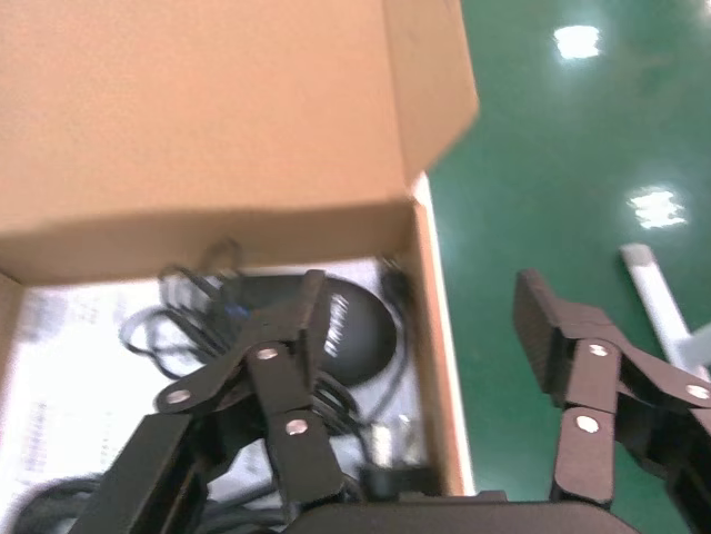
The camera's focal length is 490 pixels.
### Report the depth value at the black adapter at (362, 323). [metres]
approximately 0.269 metres

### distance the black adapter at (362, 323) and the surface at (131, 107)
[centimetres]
approximately 16.7 centimetres

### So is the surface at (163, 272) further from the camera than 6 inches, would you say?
yes

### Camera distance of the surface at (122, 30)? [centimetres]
approximately 27.4 centimetres

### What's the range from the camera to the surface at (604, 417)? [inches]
approximately 3.3 inches

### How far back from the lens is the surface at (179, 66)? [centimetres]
approximately 27.0 centimetres

